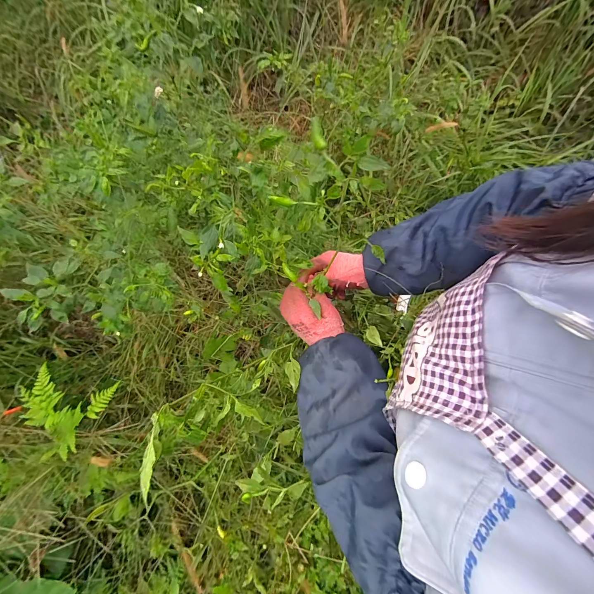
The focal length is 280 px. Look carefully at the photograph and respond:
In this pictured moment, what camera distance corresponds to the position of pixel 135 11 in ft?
2.041

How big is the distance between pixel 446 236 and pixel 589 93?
133.5 cm

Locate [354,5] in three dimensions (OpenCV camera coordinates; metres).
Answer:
(0.295, -1.503, 1.458)

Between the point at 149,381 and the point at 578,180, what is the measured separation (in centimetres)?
113.8

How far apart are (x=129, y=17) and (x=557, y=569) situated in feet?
3.307

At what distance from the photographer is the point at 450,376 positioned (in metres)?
0.207

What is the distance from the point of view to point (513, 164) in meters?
1.065

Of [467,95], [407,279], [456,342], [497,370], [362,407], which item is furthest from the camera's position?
[467,95]

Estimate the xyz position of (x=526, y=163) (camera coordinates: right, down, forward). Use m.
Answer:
(0.856, -0.497, 1.056)

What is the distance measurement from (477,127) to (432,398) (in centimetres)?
141.0

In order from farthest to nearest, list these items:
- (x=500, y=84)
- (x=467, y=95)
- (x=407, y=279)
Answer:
(x=467, y=95) > (x=500, y=84) > (x=407, y=279)

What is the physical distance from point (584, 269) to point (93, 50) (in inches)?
65.86

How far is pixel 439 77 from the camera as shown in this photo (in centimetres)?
132.5

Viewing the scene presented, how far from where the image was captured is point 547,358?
157mm

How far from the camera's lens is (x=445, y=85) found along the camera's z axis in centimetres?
133.4

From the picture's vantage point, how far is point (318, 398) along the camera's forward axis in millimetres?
369

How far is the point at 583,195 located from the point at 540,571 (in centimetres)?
30.1

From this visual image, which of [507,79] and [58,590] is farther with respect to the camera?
[507,79]

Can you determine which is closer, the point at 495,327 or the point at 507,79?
the point at 495,327

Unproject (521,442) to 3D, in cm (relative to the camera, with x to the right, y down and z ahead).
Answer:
(12.2, 7.9, 15.4)

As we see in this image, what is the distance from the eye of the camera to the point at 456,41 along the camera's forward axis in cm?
122.2

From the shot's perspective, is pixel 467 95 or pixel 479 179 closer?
pixel 479 179

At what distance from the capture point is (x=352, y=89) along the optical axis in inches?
27.46
